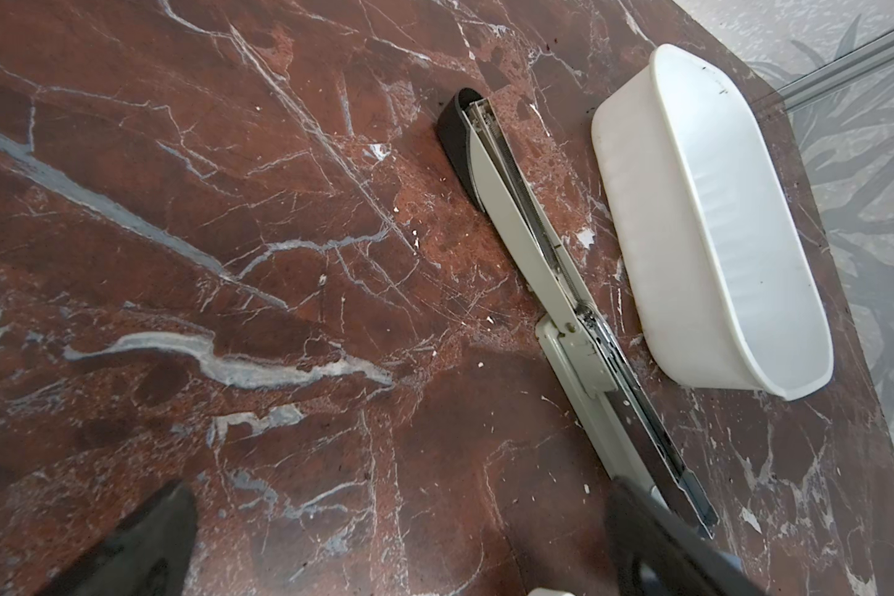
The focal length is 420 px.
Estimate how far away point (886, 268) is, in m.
0.604
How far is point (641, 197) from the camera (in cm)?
30.3
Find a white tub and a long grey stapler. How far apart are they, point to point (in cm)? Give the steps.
White tub: pixel (727, 301), depth ≈ 25.3 cm
Long grey stapler: pixel (612, 406), depth ≈ 24.6 cm
Offset across the image ≈ 9.4 cm
Depth offset = 25.3 − 24.6 = 0.7 cm
Distance = √(offset across the image² + depth offset²) = √(9.4² + 0.7²) = 9.4 cm
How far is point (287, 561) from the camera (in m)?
0.158
